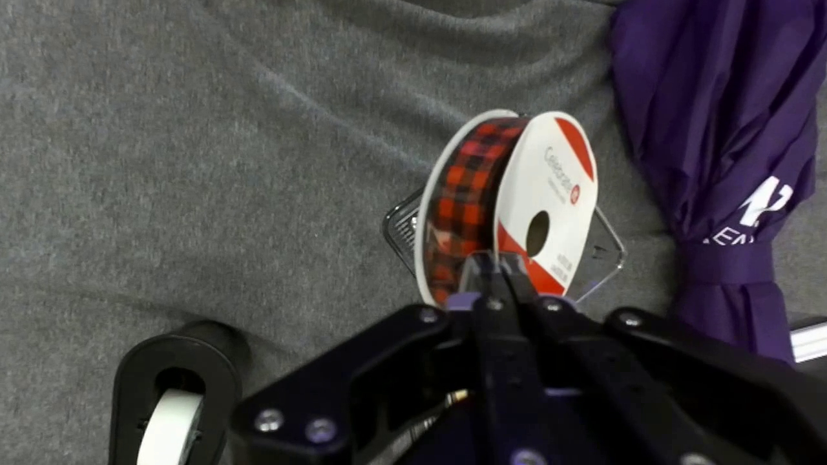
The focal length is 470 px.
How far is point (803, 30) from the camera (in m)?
0.276
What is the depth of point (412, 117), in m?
0.311
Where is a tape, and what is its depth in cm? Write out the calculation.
Pixel: (168, 440)
Edge pixels: (148, 423), (193, 437)
Span in the image = sqrt((193 - 148)**2 + (437 - 423)**2) = 47 px
True span ~ 2.4 cm
Depth = focal length * true span / span in the image = 470 * 2.4 / 47 = 24.0 cm
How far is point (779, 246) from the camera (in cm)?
36.5
